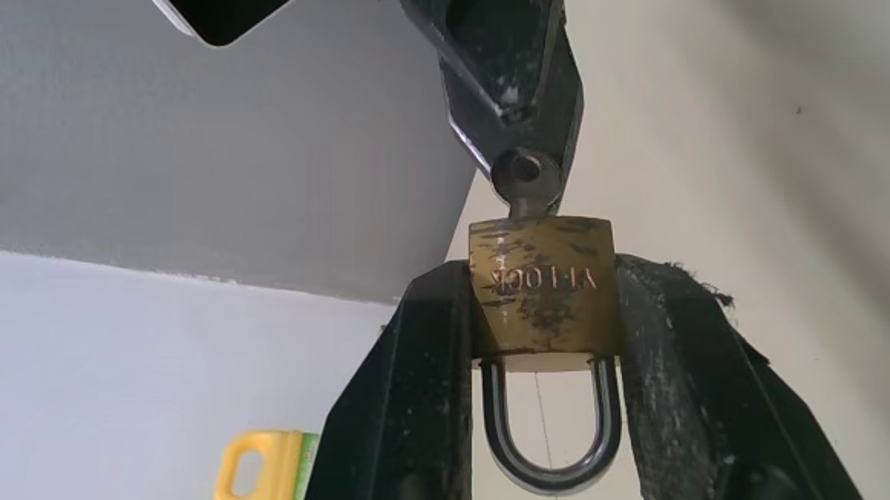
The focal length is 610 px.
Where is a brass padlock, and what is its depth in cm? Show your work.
Position in the image: (543, 272)
Edges: (475, 295), (616, 291)
Size in the image = sqrt((616 - 475)^2 + (295 - 291)^2) = 141 px
Real size: about 2.1 cm
Distance = focal length * real size / size in the image = 610 * 2.1 / 141 = 9.1 cm
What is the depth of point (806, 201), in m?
0.198
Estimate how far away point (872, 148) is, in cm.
17.5
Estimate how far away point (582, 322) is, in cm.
8.8
